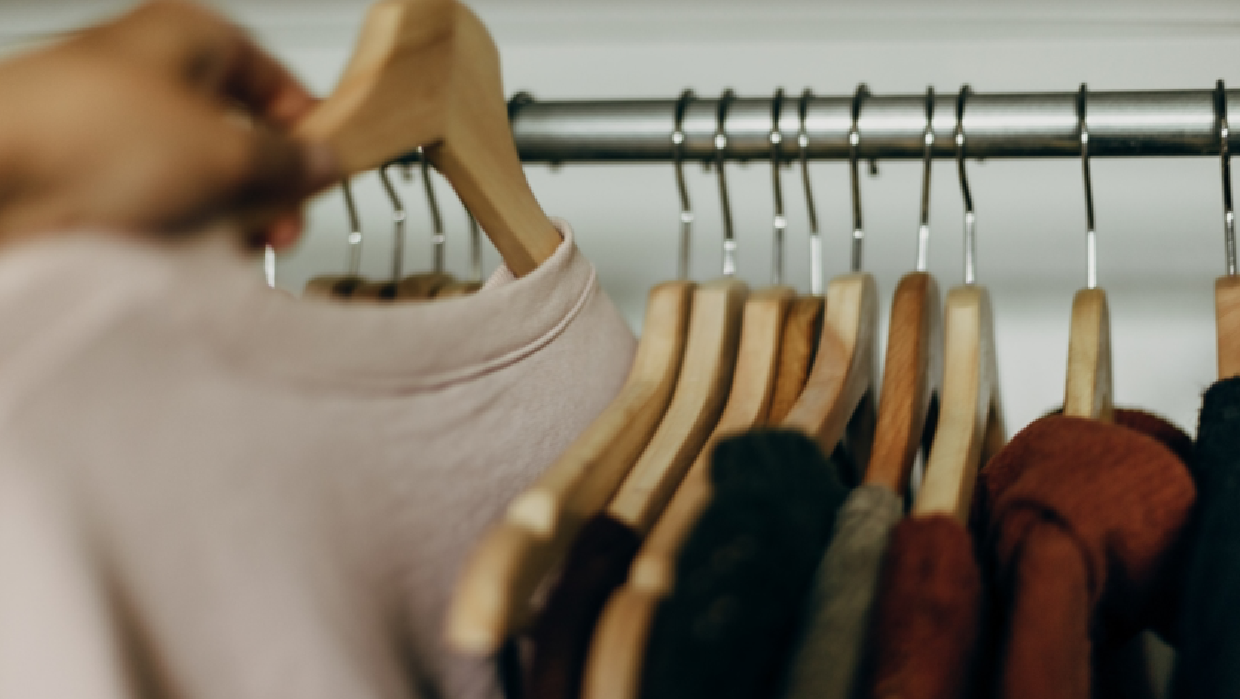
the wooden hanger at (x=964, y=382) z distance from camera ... 0.439 m
